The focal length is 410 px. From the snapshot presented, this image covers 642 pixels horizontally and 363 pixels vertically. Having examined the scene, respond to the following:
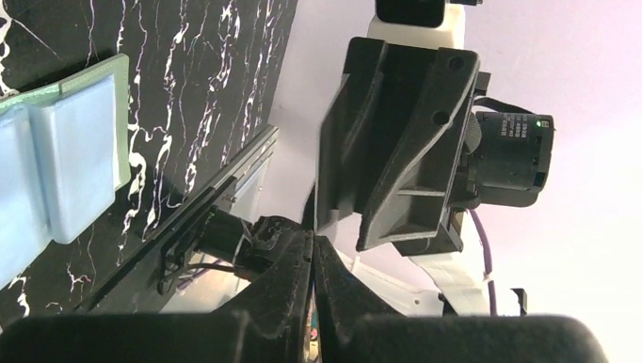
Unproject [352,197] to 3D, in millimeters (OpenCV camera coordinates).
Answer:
(18, 10, 234)

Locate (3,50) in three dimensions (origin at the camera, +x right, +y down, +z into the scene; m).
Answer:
(-0.144, -0.059, 0.182)

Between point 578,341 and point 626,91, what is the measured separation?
0.739 m

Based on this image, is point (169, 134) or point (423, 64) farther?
point (169, 134)

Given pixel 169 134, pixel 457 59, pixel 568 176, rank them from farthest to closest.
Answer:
pixel 568 176 > pixel 169 134 > pixel 457 59

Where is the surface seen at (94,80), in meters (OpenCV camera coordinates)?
(-0.133, -0.059, 0.237)

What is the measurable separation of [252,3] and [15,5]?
0.294 metres

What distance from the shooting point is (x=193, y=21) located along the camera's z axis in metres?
0.336

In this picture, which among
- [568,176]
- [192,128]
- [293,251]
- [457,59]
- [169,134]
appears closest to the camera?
[293,251]

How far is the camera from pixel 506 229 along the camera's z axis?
0.764 meters

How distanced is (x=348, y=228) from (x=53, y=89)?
0.707 m

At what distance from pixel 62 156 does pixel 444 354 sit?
0.805 ft

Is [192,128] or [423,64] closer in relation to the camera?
[423,64]

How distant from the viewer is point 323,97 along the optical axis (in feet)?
2.363

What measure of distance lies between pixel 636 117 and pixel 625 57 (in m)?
0.096

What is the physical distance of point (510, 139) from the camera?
11.11 inches

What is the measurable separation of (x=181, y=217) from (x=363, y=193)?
30.7 centimetres

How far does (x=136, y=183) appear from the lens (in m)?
0.344

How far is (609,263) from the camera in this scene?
0.738 m

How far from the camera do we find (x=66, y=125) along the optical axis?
21.6cm

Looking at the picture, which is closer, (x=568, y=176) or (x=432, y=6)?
(x=432, y=6)

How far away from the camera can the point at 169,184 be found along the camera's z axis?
16.17 inches

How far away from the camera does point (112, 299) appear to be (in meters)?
0.379
